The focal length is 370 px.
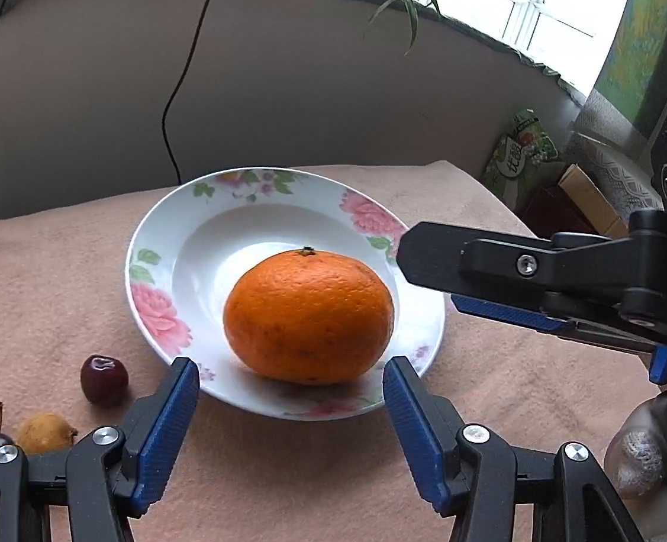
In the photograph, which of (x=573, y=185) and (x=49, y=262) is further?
(x=573, y=185)

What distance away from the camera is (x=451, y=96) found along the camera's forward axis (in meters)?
0.568

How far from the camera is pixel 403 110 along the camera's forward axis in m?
0.534

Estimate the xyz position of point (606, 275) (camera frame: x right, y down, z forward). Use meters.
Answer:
(0.058, 0.001, 0.061)

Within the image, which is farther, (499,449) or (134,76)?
(134,76)

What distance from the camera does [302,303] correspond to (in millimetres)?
130

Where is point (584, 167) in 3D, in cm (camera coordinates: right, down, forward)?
(82.4, -32.8, 94.0)

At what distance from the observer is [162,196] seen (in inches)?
10.13

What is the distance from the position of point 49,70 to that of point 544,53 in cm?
213.7

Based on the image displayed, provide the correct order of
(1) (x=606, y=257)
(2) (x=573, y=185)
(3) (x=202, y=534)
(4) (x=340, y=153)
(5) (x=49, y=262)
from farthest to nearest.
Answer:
(2) (x=573, y=185), (4) (x=340, y=153), (5) (x=49, y=262), (3) (x=202, y=534), (1) (x=606, y=257)

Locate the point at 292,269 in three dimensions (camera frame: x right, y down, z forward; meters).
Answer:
(-0.016, -0.001, 0.140)

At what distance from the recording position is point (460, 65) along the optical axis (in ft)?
1.716

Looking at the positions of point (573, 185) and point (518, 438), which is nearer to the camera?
point (518, 438)

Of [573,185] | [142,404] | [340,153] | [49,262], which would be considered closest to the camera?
[142,404]

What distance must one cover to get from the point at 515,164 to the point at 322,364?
30.02 inches

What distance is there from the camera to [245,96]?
1.255ft

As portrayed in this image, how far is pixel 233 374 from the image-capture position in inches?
5.85

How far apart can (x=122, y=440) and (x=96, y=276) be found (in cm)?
15.7

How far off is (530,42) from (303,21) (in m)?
1.873

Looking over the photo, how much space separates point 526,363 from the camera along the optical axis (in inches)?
8.99

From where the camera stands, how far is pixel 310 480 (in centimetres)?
14.4

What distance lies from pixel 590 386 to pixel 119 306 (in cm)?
33.9

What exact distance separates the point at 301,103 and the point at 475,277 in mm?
411
